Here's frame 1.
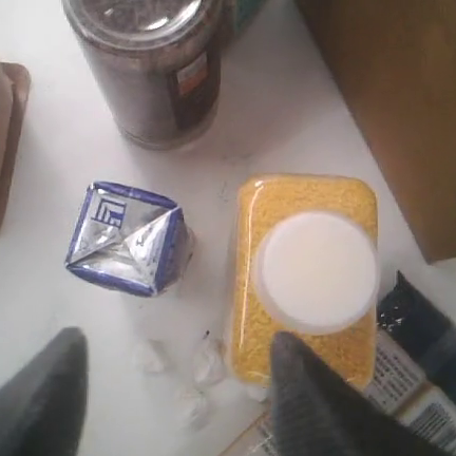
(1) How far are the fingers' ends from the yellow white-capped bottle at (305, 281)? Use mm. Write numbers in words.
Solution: Sixty-two millimetres
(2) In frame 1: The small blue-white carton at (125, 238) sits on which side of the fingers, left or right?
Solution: Left
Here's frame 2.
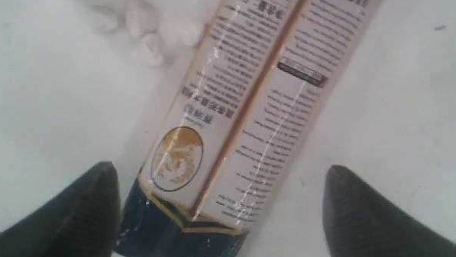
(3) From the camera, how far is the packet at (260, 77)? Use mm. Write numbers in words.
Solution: Two hundred thirty-five millimetres
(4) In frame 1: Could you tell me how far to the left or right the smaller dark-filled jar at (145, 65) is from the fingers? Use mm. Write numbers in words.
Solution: Left twelve millimetres
